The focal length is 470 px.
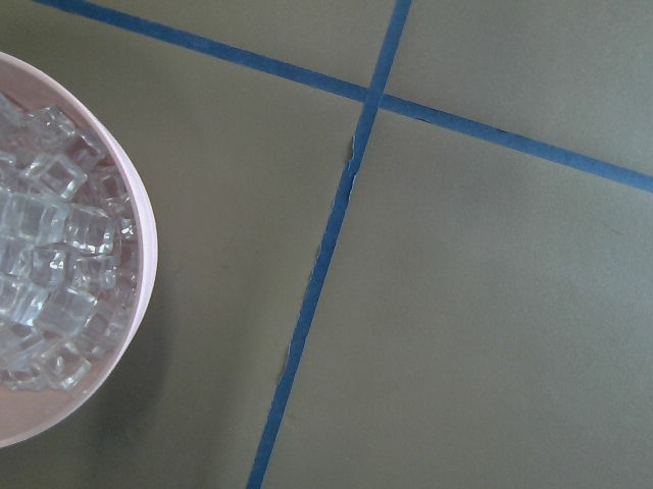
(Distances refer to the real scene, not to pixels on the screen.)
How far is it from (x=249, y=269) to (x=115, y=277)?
8.6 centimetres

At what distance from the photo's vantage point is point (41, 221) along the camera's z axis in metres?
0.26

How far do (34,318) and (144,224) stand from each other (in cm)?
9.4

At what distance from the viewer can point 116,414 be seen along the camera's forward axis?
327 millimetres

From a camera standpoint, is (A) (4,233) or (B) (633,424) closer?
(A) (4,233)

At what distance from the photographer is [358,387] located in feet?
1.07

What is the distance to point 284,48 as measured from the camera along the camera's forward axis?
1.031 ft

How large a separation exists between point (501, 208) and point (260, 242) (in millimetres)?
165

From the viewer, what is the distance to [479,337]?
326mm

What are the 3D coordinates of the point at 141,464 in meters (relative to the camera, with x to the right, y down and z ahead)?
(-0.130, 0.155, 0.329)

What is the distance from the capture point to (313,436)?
32.9 centimetres

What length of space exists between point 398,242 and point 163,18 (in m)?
0.22

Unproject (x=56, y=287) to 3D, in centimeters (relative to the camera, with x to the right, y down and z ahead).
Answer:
(-15.1, 2.5, 26.2)

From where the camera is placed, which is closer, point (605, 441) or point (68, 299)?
point (68, 299)

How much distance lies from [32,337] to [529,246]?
0.31 metres

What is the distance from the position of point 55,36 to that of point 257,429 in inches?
11.80

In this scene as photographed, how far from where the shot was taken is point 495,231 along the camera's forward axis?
12.65 inches

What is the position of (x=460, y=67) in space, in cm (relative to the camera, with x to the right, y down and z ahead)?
(8.9, -11.7, 31.5)

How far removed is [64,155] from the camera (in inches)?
10.61

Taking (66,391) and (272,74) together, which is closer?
(66,391)

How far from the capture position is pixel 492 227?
12.65 inches
